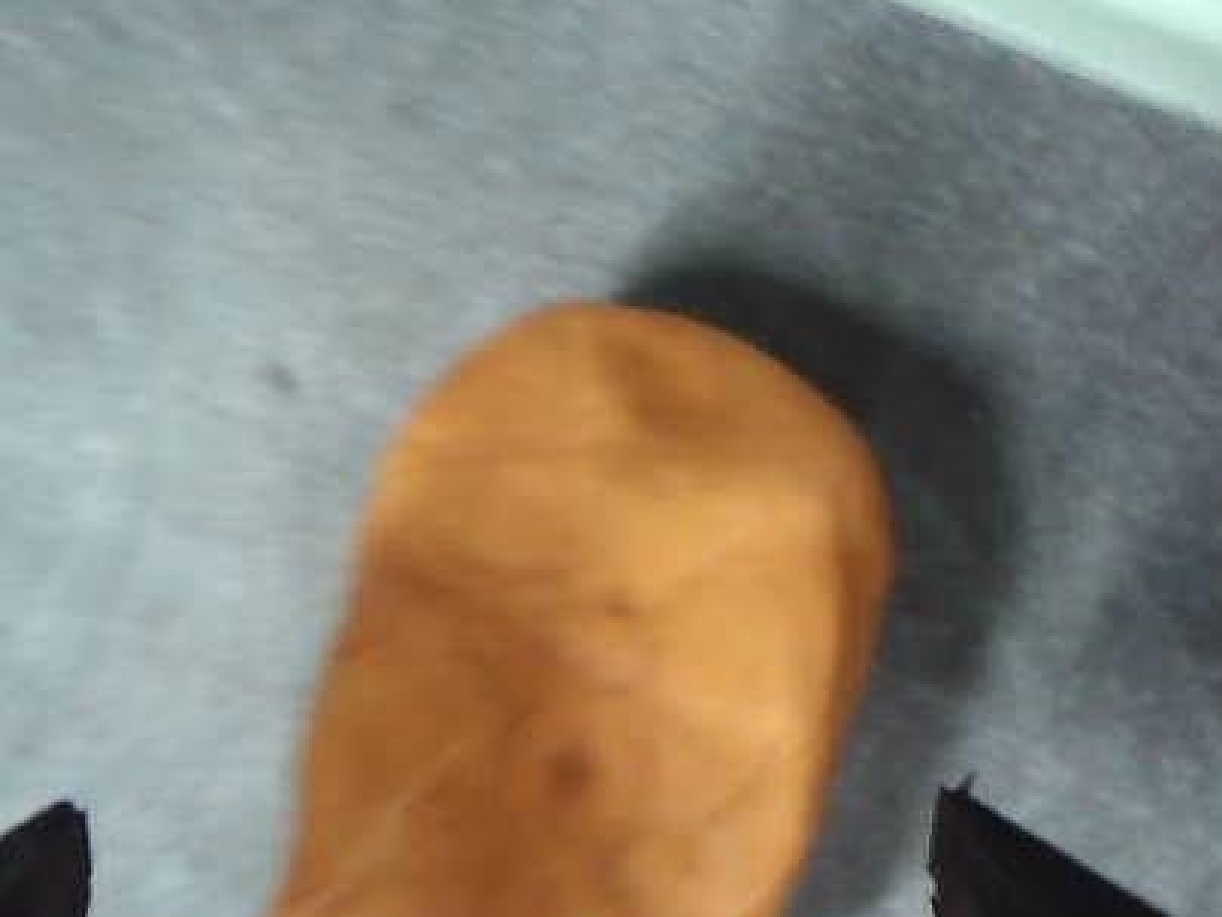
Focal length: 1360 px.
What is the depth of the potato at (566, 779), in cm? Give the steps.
True size ≈ 4.5 cm
Opposite edges: (316, 708), (804, 848)
Apparent size = √((804 − 316)² + (848 − 708)²) = 508 px
Distance from the camera = focal length × true size / apparent size = 1360 × 4.5 / 508 = 12.0 cm
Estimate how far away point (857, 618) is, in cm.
11.8
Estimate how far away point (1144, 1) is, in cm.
14.0
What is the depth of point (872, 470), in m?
0.126
